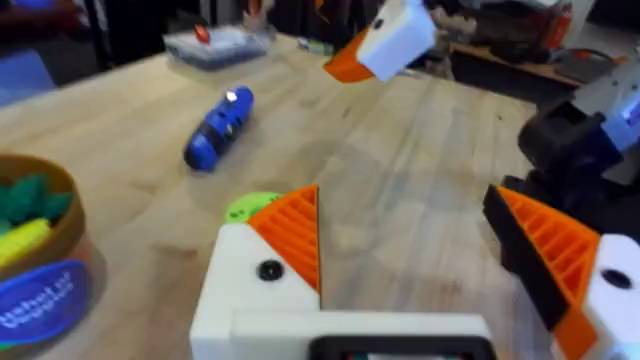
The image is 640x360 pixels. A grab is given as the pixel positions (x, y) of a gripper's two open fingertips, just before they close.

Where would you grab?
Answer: [[190, 131], [247, 142]]

